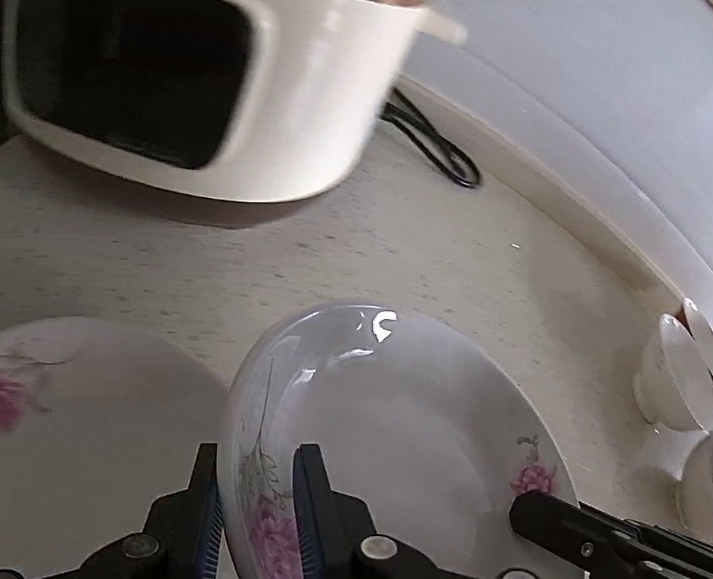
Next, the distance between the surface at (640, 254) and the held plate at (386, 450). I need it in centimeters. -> Around 45.0 cm
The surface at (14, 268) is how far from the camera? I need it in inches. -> Around 7.0 in
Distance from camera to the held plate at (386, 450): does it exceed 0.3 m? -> Nope
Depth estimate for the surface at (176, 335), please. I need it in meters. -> Around 0.200 m
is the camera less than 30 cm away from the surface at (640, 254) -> Nope
